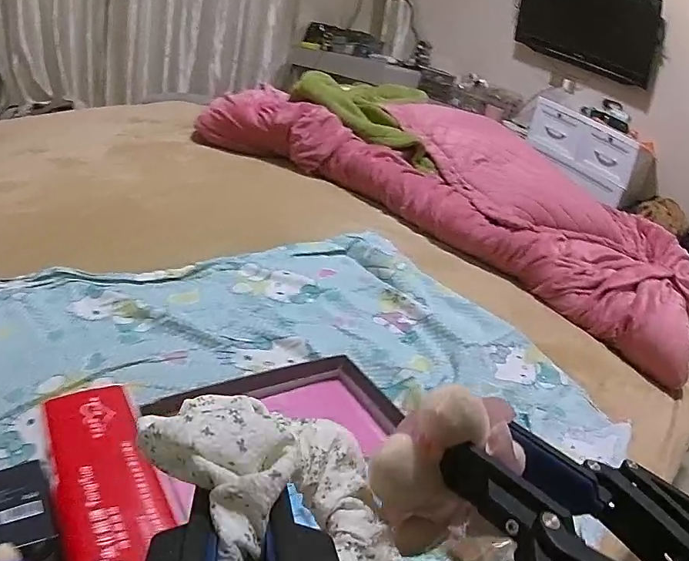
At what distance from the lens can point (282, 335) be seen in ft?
1.802

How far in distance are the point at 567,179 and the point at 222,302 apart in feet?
3.136

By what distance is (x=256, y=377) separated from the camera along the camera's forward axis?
43.3cm

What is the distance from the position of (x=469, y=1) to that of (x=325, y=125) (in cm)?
211.7

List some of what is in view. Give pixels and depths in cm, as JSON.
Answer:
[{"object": "red box", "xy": [105, 485], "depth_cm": 23.6}, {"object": "white floral cloth doll", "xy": [249, 455], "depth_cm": 9.6}, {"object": "framed pink tray", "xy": [330, 387], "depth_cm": 47.9}]

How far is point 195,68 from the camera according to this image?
9.021 feet

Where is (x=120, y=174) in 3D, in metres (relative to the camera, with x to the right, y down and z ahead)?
(-0.462, -0.243, 0.916)

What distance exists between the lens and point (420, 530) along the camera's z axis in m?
0.152

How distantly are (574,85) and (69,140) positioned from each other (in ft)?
7.532

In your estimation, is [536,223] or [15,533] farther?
[536,223]

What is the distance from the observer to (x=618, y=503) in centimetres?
15.0

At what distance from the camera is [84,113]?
1.412 meters

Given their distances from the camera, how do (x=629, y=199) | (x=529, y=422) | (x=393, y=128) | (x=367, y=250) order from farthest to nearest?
(x=629, y=199) → (x=393, y=128) → (x=367, y=250) → (x=529, y=422)

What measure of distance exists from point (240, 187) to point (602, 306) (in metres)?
0.730

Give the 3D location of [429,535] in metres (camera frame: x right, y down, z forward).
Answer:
(0.035, 0.089, 0.152)

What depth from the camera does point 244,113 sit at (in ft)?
3.731

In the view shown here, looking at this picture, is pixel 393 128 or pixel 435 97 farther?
pixel 435 97

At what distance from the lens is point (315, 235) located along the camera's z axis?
0.818 meters
